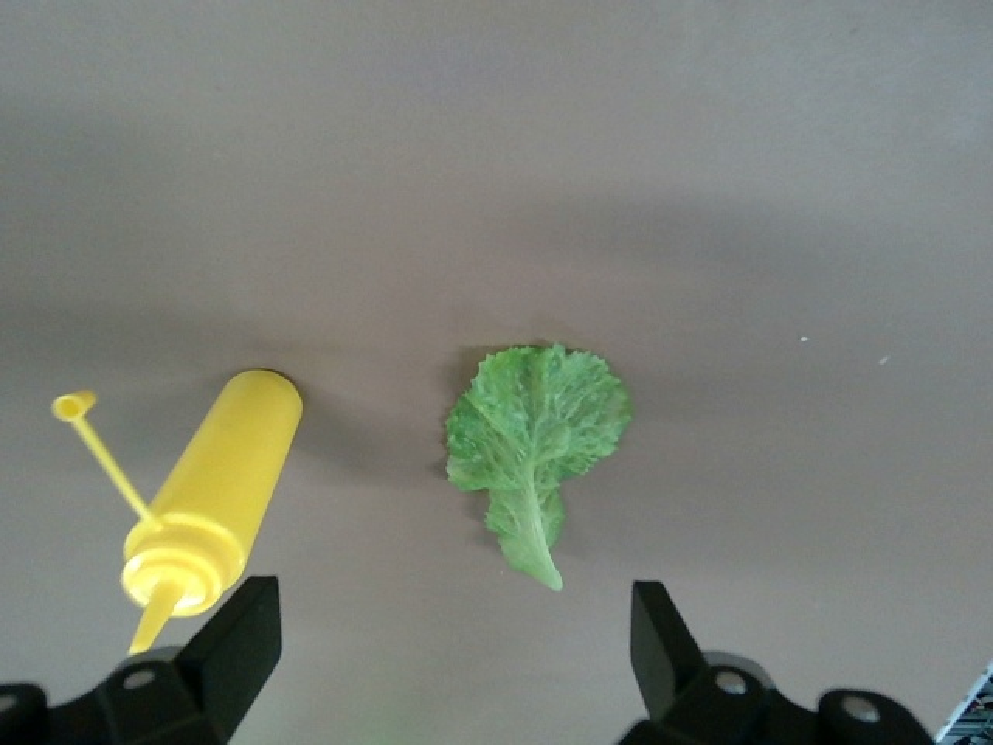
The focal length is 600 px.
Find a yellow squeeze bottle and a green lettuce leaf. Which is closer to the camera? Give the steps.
Yellow squeeze bottle: pixel (219, 489), depth ≈ 26.2 cm
Green lettuce leaf: pixel (536, 433), depth ≈ 37.6 cm
Compare the depths: 26.2 < 37.6
Closer: yellow squeeze bottle
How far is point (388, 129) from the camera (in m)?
0.308
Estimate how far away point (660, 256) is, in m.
0.354
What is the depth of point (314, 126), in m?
0.303
